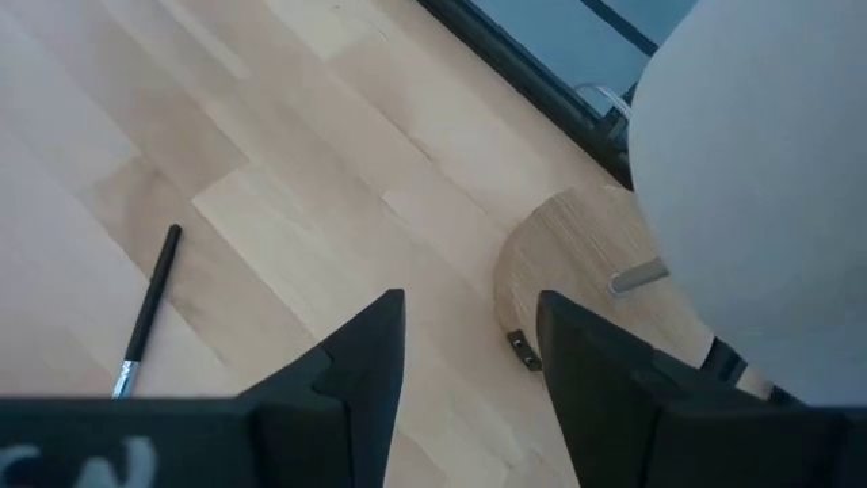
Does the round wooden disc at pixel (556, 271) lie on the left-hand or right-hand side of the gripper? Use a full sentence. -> From the hand's current position, the round wooden disc at pixel (556, 271) is to the right.
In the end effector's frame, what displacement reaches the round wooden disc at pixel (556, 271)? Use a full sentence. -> It's 6.3 centimeters right, 5.6 centimeters down and 15.2 centimeters forward in the gripper's frame.
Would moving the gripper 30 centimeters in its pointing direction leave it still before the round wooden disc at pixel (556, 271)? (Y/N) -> N
